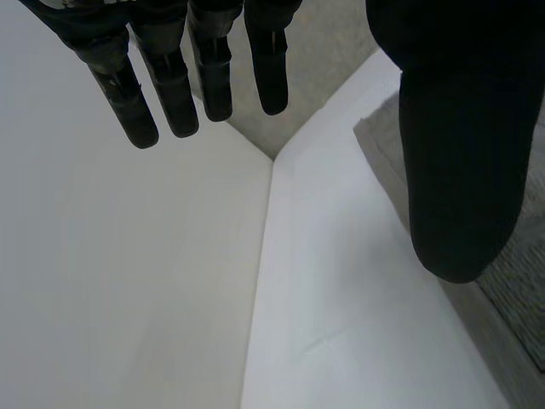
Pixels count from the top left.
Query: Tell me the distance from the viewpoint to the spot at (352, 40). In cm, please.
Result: About 62.3 centimetres
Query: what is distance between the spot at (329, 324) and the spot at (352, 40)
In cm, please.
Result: About 56.4 centimetres
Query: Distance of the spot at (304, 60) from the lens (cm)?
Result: About 64.6 centimetres
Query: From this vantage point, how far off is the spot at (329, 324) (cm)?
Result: About 23.6 centimetres
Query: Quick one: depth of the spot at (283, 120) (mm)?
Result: About 710 millimetres
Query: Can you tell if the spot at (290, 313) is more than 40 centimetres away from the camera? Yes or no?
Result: No
